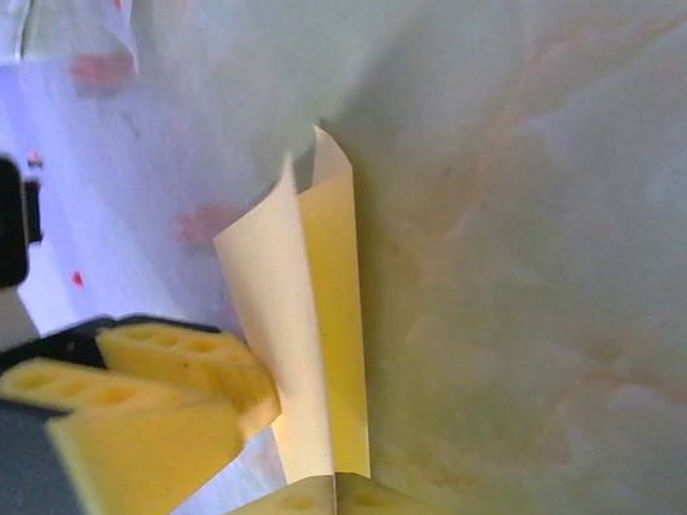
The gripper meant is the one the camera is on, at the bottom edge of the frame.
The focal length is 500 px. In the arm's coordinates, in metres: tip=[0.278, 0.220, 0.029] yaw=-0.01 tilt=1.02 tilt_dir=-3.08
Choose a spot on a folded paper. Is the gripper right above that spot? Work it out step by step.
Folded paper: at (322, 354)
Where the gripper would land: (409, 459)
Error right in the picture ~ -0.022 m
Error up in the picture ~ 0.015 m
Picture right, in the arm's axes = (cos(yaw), sin(yaw)) = (cos(-0.01), sin(-0.01)) = (1.000, -0.010)
Picture up, in the arm's axes = (-sin(yaw), cos(yaw)) = (0.010, 1.000)
Move = error right * picture right + error up * picture up = -0.022 * (1.000, -0.010) + 0.015 * (0.010, 1.000) = (-0.022, 0.015) m
New position = tip + move = (0.278, 0.220) + (-0.022, 0.015) = (0.256, 0.235) m
Length of the move = sqrt((-0.022)**2 + 0.015**2) = 0.027 m
Lined up (within 0.02 m)? 0.027 >= 0.02, so no
